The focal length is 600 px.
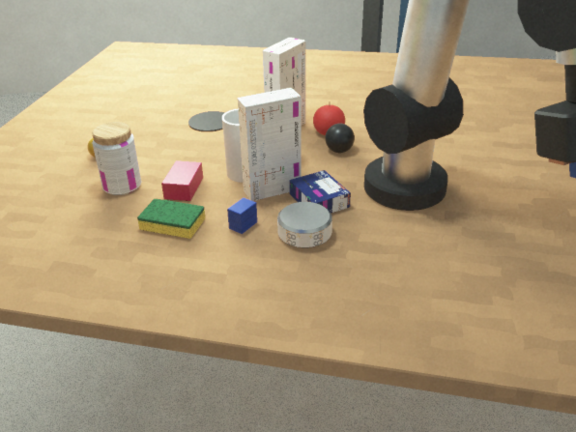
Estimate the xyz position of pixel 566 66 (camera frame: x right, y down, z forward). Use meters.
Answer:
(0.313, -0.168, 0.684)

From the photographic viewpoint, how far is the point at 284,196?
104.1 cm

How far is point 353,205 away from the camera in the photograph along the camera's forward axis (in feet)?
3.330

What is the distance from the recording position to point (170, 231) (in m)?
0.945

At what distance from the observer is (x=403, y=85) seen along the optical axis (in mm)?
909

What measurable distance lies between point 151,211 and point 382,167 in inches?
15.62

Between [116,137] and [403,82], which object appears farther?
[116,137]

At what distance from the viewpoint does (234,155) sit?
3.459ft

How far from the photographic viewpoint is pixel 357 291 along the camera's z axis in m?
0.837

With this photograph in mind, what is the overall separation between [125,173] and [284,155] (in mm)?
279

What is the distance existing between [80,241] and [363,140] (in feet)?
1.914

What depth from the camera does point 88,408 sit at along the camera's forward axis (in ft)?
5.843

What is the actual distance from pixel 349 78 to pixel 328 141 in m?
0.397

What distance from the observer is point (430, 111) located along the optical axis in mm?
920

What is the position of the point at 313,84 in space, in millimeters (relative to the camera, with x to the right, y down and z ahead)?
(62, -320, 1454)

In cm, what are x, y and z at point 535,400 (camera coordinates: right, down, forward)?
(28.4, 21.2, 70.2)

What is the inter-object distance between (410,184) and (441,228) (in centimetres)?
9.4

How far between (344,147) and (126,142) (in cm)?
40.4

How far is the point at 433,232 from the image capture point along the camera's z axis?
3.111ft
